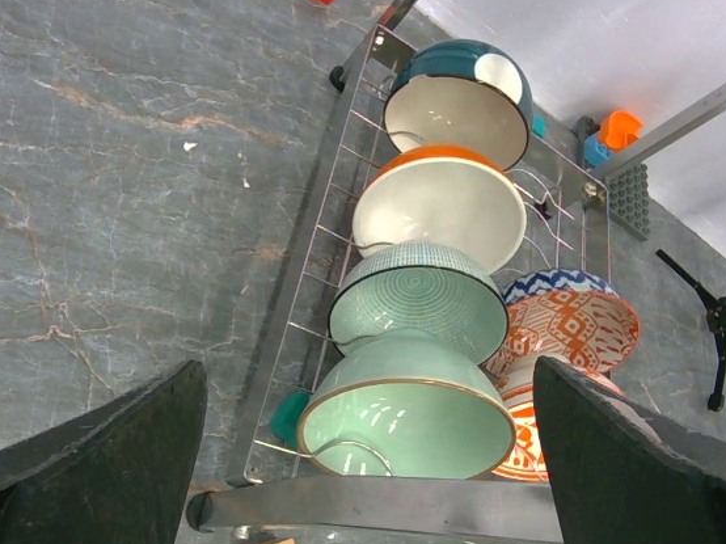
How far from the tips of my gripper is the zigzag-patterned bowl at (552, 279) in cm? A rough figure will do. Say it as you would aloud. twenty-eight centimetres
Say how far the tool tip is from the patterned bowl at (421, 287). In cm, please. A rough figure will do. Say it as you would aloud. eighteen centimetres
